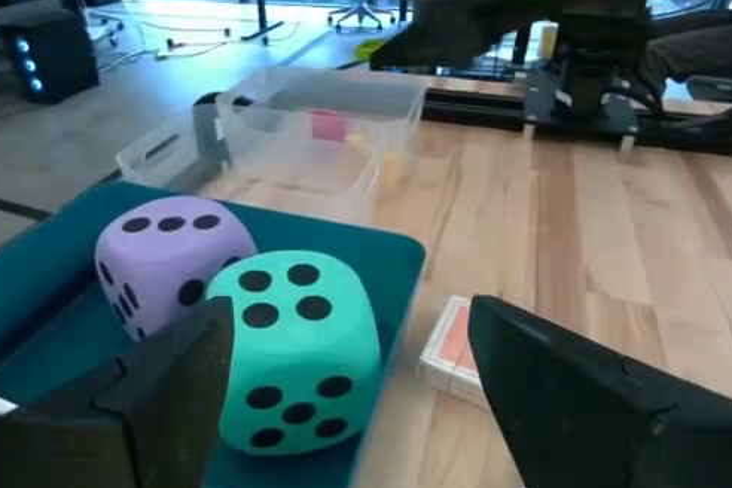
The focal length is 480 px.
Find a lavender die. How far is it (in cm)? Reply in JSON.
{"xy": [167, 265], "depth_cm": 26.7}
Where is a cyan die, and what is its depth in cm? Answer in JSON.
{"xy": [289, 350], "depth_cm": 21.2}
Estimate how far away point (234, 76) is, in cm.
361.9
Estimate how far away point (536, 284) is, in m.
0.366
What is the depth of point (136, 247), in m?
0.274
